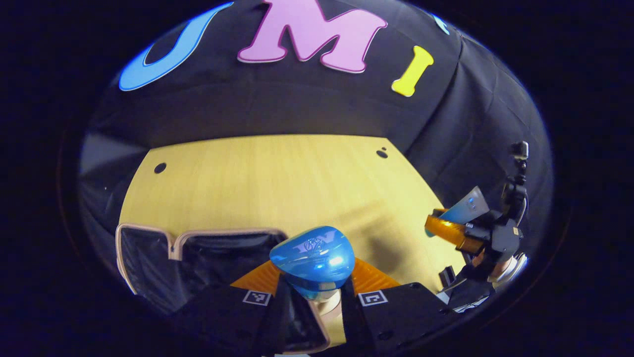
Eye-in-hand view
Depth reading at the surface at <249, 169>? About 0.423 m from the camera.
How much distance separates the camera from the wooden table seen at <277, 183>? Its depth is about 0.412 m.
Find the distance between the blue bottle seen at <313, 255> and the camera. The depth is 0.080 m.
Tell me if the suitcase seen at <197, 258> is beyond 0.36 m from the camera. no
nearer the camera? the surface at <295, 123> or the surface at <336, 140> The surface at <295, 123>, by the look of it.
